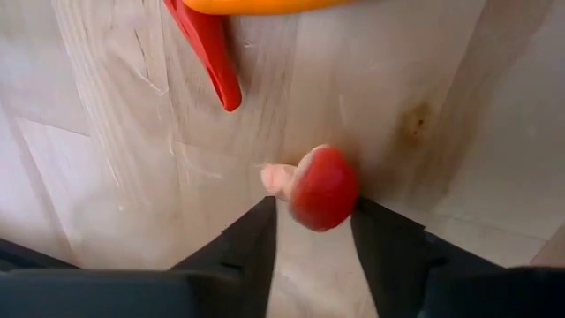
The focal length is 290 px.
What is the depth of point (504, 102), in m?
0.076
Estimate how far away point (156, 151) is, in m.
0.123
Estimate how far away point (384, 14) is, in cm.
7.4
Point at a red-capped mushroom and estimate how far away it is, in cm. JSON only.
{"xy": [316, 185], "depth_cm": 8.5}
